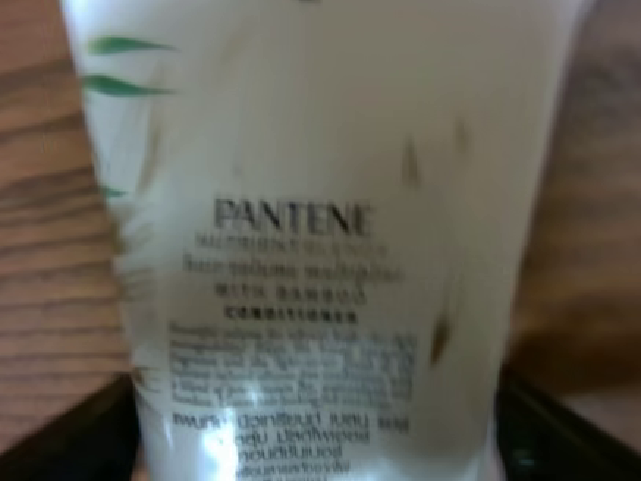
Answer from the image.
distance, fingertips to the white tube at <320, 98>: 6 centimetres.
